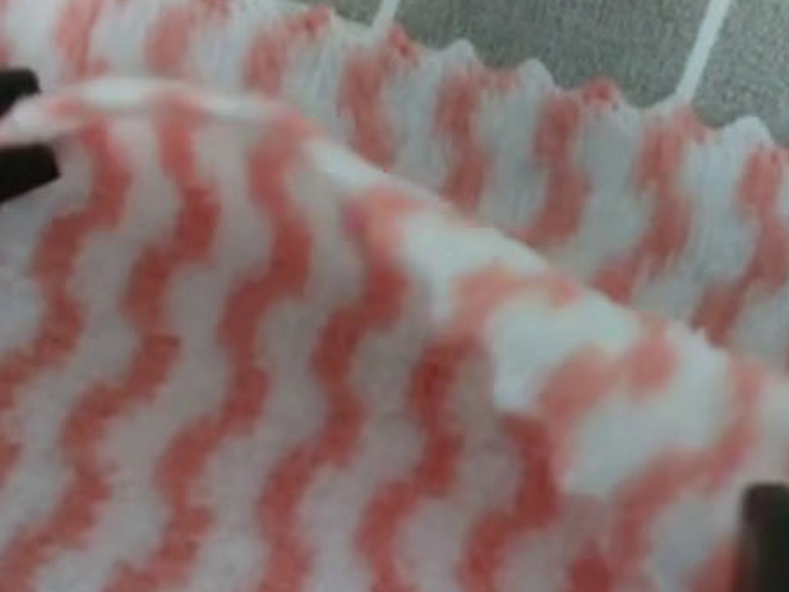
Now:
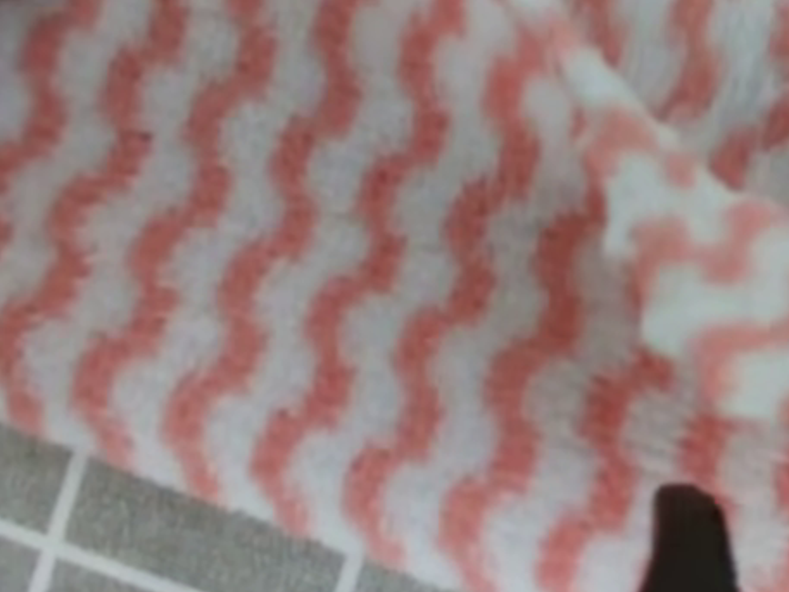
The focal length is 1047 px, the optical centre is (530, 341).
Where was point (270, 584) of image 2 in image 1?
out of view
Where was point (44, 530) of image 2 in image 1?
out of view
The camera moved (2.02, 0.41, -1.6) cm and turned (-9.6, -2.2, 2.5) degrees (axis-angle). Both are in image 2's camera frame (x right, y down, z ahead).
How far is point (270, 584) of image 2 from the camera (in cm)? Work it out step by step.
In image 1: out of view, so can't triangulate
Estimated depth ≈ 17.5 cm
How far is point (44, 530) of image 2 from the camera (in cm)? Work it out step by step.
In image 1: out of view, so can't triangulate
Estimated depth ≈ 17.7 cm
